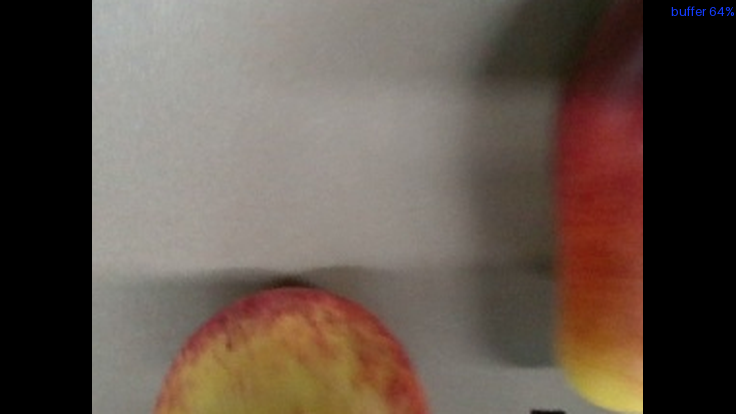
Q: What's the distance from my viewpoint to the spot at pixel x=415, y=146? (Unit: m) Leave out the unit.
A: 0.213
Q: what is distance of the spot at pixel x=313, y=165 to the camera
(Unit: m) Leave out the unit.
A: 0.213
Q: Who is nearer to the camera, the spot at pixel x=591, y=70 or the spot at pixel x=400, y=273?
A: spot at pixel x=591, y=70
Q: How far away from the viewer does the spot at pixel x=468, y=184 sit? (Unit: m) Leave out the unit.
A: 0.217
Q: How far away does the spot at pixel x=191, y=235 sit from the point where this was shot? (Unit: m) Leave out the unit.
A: 0.217
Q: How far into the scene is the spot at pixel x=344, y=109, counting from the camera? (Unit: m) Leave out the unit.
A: 0.209
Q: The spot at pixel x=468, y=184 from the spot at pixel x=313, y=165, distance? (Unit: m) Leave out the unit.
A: 0.045
